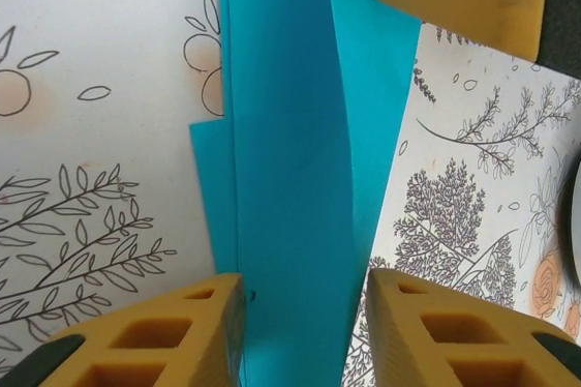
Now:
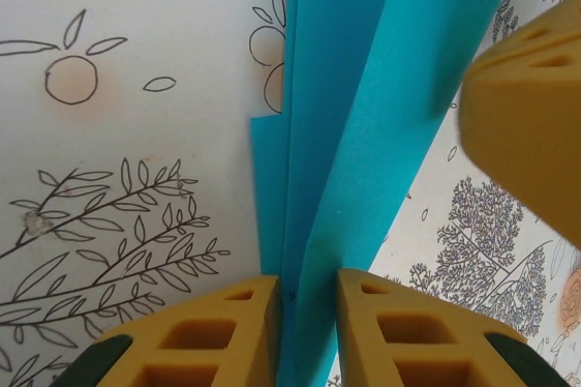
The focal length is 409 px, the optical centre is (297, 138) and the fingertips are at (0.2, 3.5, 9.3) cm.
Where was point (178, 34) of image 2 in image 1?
[110, 45]
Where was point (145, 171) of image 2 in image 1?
[83, 176]
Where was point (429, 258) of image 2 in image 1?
[387, 251]
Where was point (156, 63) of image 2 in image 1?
[89, 74]
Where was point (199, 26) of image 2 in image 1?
[131, 37]
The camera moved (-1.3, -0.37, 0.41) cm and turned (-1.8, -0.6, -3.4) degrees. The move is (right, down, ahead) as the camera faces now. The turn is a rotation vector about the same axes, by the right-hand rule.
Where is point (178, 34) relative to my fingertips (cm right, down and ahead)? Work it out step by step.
Match in image 1: (110, 45)
Lens distortion: small
With the camera's turn undone = (110, 45) rotated by (1.8, 0.6, 3.4) degrees = (120, 21)
Shift in x = 120 - 178 = -58 px
Pixels from centre = 120 - 297 = -177 px
Depth = (focal length × move right - pixels from centre × move ahead) / shift = (409 × (-1.3) - (-177) × 0.41) / (-58) = (-531.7 - (-72.57)) / (-58) = -459.13 / (-58) = 7.9 cm
Right of the camera = (x - centre x) × depth / focal length = (178 - 297) × 7.9 / 409 = -2.3 cm
Down from the camera = (y - centre y) × depth / focal length = (34 - 138) × 7.9 / 409 = -2.0 cm
Offset = (right, down, depth) - fingertips = (-2.3, -2.0, 7.9) - (0.2, 3.5, 9.3) = (-2.5, -5.5, -1.4) cm
Would the fingertips close on that exact spot? no
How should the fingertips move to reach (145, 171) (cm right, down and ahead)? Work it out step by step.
Match in image 1: (83, 176)
Lens distortion: small
With the camera's turn undone = (83, 176) rotated by (1.8, 0.6, 3.4) degrees = (87, 150)
Shift in x = 87 - 145 = -58 px
Pixels from centre = 87 - 297 = -210 px
Depth = (focal length × move right - pixels from centre × move ahead) / shift = (409 × (-1.3) - (-210) × 0.41) / (-58) = (-531.7 - (-86.1)) / (-58) = -445.6 / (-58) = 7.7 cm
Right of the camera = (x - centre x) × depth / focal length = (145 - 297) × 7.7 / 409 = -2.9 cm
Down from the camera = (y - centre y) × depth / focal length = (171 - 138) × 7.7 / 409 = 0.6 cm
Offset = (right, down, depth) - fingertips = (-2.9, 0.6, 7.7) - (0.2, 3.5, 9.3) = (-3.1, -2.9, -1.6) cm
Would the fingertips close on that exact spot? no
